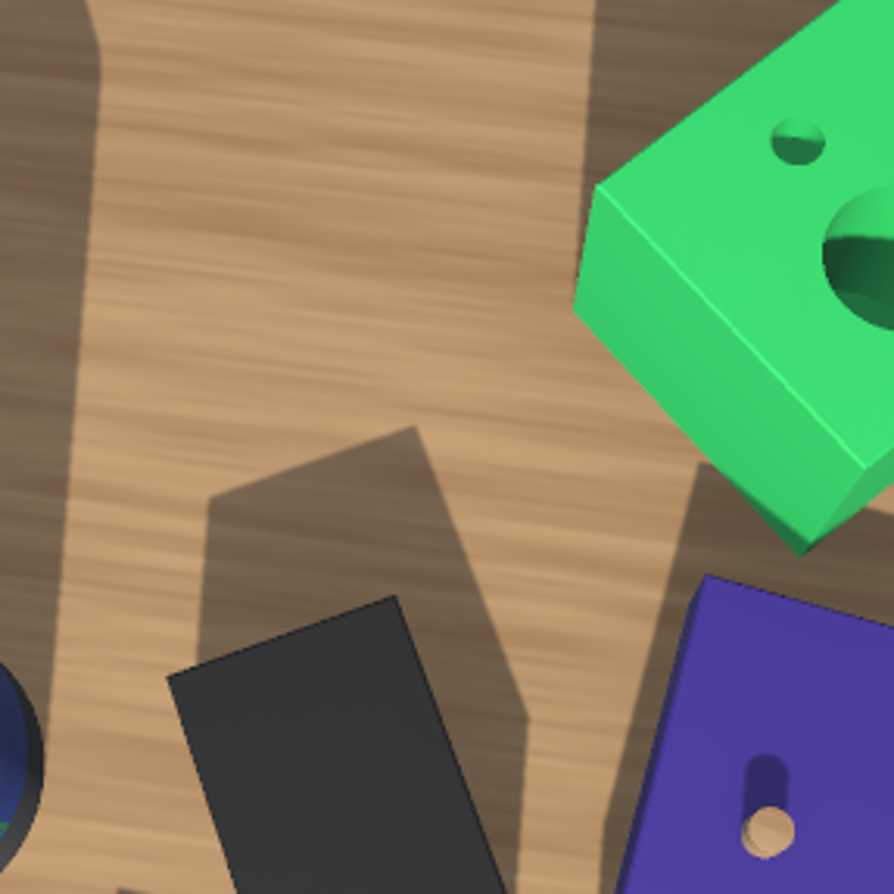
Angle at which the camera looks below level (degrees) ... 72 degrees
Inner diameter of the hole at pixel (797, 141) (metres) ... 0.008 m
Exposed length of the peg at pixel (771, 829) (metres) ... 0.008 m
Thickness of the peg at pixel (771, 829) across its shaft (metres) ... 0.007 m
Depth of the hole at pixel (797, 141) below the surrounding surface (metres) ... 0.006 m
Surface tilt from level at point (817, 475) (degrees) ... 90 degrees
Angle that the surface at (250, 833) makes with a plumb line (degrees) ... 90 degrees
